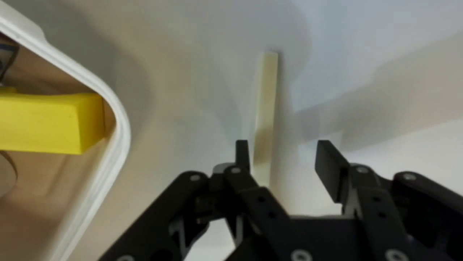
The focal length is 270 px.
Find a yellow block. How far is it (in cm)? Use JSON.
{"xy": [50, 123], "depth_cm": 14.0}
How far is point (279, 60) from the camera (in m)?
0.165
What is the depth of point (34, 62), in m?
0.162
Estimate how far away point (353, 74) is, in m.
0.167
